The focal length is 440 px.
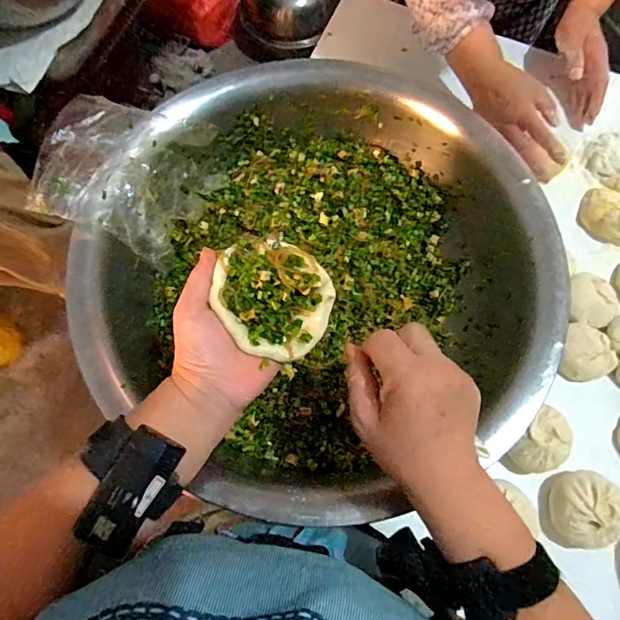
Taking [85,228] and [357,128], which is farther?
[357,128]

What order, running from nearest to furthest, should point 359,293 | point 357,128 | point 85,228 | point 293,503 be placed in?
point 293,503 → point 85,228 → point 359,293 → point 357,128

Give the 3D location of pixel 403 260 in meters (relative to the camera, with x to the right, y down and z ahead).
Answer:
(0.108, -0.058, 0.509)

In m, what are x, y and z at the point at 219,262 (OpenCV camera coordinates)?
(-0.071, -0.038, 0.352)

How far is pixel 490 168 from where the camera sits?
482 millimetres

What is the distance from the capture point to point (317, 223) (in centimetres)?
49.0

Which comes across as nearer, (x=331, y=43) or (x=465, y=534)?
(x=465, y=534)

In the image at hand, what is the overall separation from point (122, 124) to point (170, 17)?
123.9cm

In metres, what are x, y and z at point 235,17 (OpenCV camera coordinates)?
(-0.268, -1.058, 1.601)

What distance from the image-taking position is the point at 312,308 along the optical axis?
35.8 cm

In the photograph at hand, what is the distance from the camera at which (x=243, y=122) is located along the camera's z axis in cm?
52.0

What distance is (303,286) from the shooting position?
348 mm

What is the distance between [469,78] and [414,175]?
15.6cm

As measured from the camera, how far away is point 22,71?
31.46 inches

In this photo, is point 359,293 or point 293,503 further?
point 359,293

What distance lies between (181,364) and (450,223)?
0.380 m

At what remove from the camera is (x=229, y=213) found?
506mm

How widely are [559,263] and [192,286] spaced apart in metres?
0.349

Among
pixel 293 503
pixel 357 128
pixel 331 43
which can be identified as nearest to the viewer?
pixel 293 503

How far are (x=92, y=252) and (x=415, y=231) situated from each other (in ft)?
1.184

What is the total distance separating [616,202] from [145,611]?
0.672 m

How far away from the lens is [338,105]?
517 millimetres

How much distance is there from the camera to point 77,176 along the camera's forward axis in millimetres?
406
